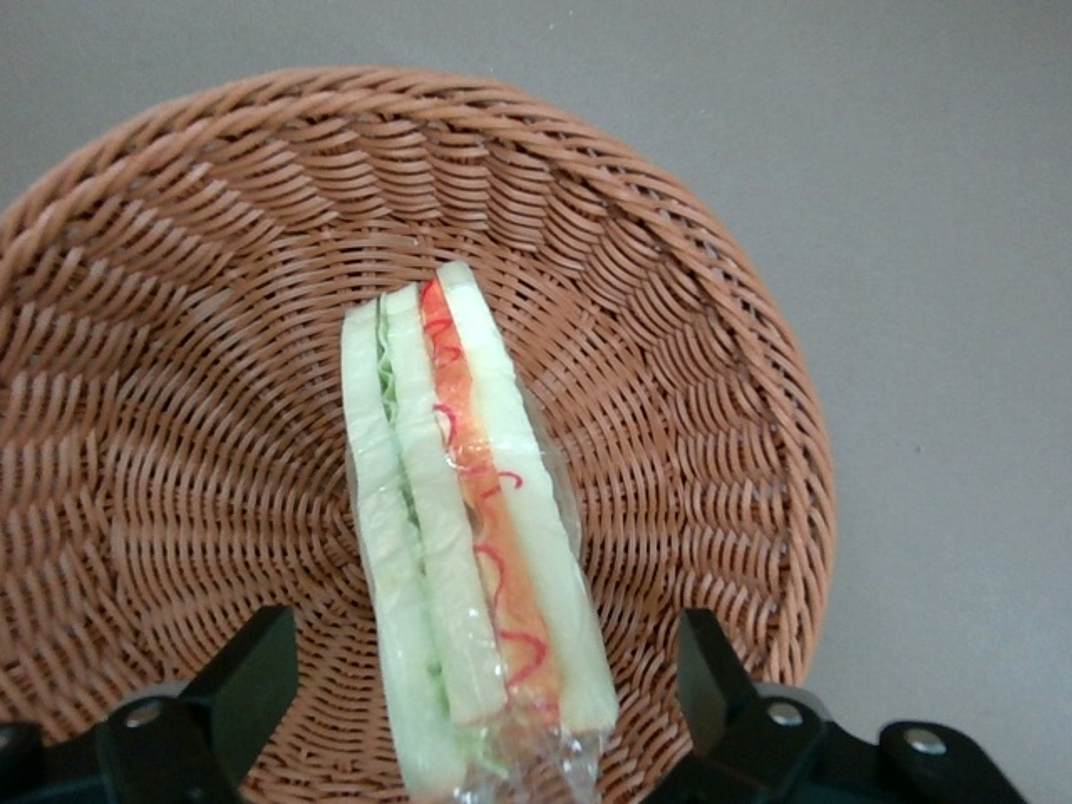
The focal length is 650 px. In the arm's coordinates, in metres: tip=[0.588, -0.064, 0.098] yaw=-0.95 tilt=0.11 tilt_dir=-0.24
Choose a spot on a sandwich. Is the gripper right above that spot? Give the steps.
Sandwich: at (471, 553)
Spot straight below the gripper: (492, 618)
Offset right in the image ≈ -0.005 m
Offset up in the image ≈ 0.020 m
Image right, in the arm's axes = (cos(yaw), sin(yaw)) = (cos(-0.95), sin(-0.95)) = (0.582, -0.813)
Image up, in the arm's axes = (-sin(yaw), cos(yaw)) = (0.813, 0.582)
Move = offset right * image right + offset up * image up = -0.005 * (0.582, -0.813) + 0.020 * (0.813, 0.582) = (0.013, 0.016) m
Goal = tip + move = (0.588, -0.064) + (0.013, 0.016) = (0.601, -0.048) m
Distance to move = sqrt(0.013^2 + 0.016^2) = 0.021 m
Lined up (within 0.02 m)? 0.021 >= 0.02, so no
